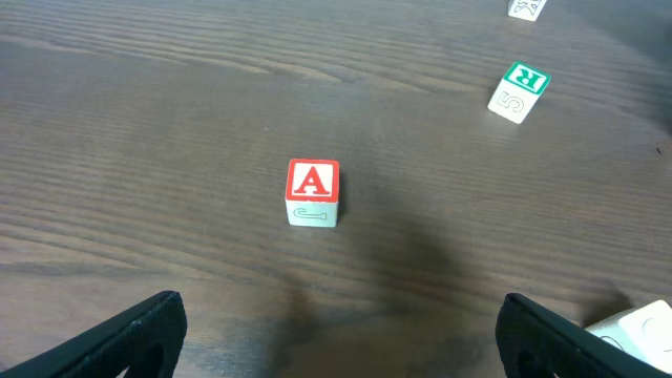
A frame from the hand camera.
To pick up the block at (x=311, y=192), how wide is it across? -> Around 0.030 m
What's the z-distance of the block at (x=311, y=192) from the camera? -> Around 0.193 m
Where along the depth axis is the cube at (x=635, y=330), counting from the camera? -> Around 0.160 m
